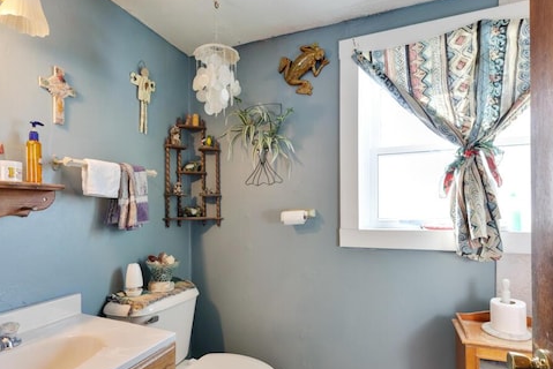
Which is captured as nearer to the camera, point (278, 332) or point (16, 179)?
point (16, 179)

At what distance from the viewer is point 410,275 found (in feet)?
4.78

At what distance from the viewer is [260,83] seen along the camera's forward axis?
179 centimetres

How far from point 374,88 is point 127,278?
5.17 feet

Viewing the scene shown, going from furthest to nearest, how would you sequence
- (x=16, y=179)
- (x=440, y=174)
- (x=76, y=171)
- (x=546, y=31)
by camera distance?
(x=440, y=174) > (x=76, y=171) > (x=16, y=179) > (x=546, y=31)

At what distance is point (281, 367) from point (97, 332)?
1067mm

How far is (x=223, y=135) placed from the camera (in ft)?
6.08

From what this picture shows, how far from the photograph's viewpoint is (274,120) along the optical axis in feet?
5.66

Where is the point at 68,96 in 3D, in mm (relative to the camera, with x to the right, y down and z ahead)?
(-837, -353, 1234)

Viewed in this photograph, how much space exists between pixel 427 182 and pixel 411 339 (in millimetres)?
784

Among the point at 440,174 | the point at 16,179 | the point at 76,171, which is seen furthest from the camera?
the point at 440,174

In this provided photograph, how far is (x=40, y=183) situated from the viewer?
3.40 feet

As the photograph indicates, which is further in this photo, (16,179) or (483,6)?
(483,6)

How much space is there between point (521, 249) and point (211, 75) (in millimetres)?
1578

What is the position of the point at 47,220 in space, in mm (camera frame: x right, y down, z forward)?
(-863, 140, 1136)

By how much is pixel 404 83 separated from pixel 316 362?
152 cm

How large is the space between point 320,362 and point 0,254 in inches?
58.7

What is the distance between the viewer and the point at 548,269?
1.87 feet

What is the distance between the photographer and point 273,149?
1.70 m

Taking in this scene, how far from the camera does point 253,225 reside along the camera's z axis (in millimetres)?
1769

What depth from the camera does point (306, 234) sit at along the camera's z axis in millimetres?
1661

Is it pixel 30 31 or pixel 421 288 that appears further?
pixel 421 288

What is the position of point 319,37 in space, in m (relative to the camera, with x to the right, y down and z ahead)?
(0.24, -0.80, 1.69)
